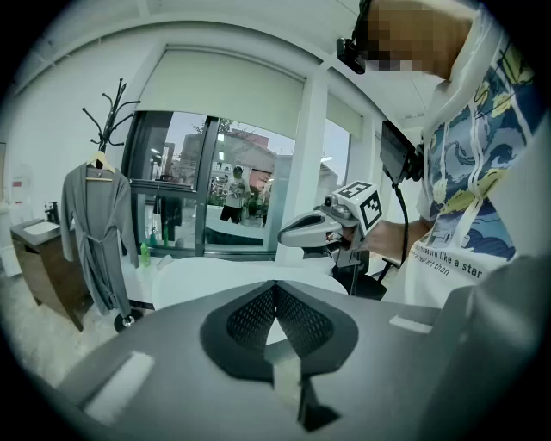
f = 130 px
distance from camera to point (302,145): 1.07 metres
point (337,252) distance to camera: 0.24 metres
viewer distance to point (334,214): 0.22 metres
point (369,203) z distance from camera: 0.19 metres
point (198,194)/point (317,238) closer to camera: Point (317,238)
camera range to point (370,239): 0.23 metres
